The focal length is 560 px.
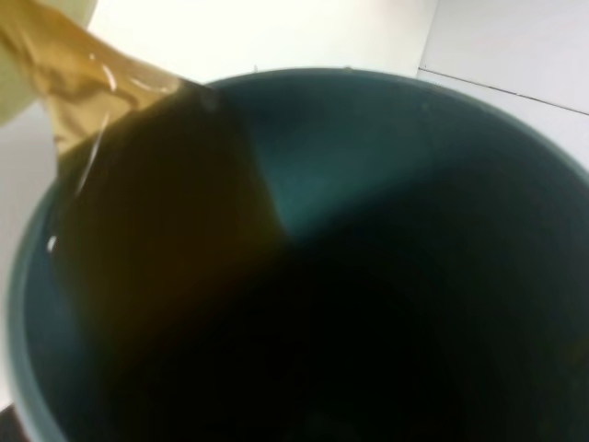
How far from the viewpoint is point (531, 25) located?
3.381 ft

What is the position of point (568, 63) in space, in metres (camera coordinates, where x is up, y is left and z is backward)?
(0.271, -0.466, -0.971)

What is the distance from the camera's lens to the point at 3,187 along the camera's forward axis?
0.255 metres

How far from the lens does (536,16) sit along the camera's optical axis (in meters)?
1.030

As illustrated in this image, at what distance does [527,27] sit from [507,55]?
0.194 feet

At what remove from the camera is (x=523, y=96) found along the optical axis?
1.016 metres

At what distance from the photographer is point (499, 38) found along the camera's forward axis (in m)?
1.069

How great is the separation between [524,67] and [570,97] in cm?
10.6

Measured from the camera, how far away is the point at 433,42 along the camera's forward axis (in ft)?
3.819

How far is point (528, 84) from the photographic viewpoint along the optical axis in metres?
1.010

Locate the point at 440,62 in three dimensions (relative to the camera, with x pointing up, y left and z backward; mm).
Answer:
(324, -292, -1145)

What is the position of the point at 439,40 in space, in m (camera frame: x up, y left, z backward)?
(0.370, -0.293, -1.157)

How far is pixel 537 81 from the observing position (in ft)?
3.280

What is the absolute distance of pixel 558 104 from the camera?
0.969 m

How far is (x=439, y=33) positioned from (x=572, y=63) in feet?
0.944
